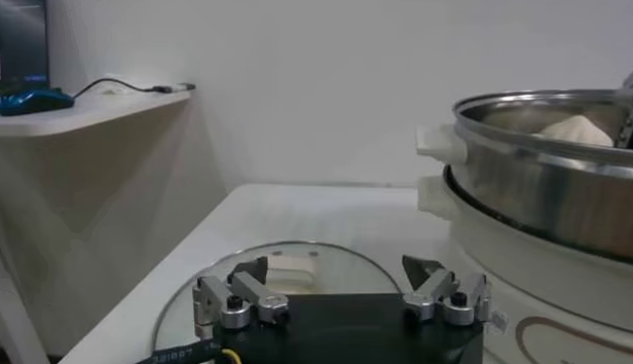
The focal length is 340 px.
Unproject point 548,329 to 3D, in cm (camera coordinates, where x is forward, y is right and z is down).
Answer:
(26.2, 18.3, 11.6)

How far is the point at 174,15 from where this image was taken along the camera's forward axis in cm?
68.4

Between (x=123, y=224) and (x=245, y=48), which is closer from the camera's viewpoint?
(x=245, y=48)

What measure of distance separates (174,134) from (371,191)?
1.517 ft

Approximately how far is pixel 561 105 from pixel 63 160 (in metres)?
1.037

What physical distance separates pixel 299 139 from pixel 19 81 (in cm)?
61.4

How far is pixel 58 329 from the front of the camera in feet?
3.545

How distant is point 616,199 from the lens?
0.676 feet

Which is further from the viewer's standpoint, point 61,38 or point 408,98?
point 61,38

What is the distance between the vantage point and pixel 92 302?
100.7 centimetres

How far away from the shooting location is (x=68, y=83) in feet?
2.554

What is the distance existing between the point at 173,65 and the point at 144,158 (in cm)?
23.6

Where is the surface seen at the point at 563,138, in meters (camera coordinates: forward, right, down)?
(0.364, 0.270, -0.048)

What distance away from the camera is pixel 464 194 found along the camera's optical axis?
315 millimetres

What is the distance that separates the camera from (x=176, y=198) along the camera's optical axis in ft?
2.719

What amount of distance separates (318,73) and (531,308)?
0.536m

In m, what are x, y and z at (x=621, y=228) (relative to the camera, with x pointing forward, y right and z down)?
(0.210, 0.193, 0.029)

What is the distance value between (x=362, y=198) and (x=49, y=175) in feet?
2.653

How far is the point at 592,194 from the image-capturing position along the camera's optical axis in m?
0.213

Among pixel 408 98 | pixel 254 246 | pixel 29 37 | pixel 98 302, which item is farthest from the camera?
pixel 98 302

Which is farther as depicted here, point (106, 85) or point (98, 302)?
point (98, 302)

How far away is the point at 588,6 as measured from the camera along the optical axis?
534mm

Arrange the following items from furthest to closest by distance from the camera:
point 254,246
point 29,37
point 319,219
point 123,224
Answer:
1. point 123,224
2. point 29,37
3. point 319,219
4. point 254,246
